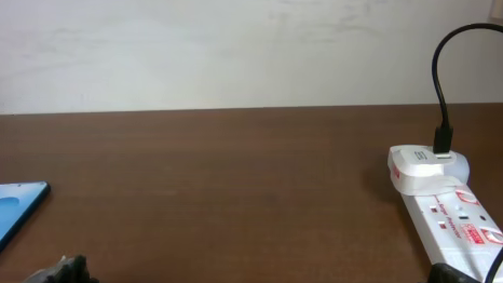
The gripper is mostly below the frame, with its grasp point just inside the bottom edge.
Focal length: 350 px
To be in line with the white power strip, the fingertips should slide 0.172 m right.
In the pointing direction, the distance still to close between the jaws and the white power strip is 0.172 m.
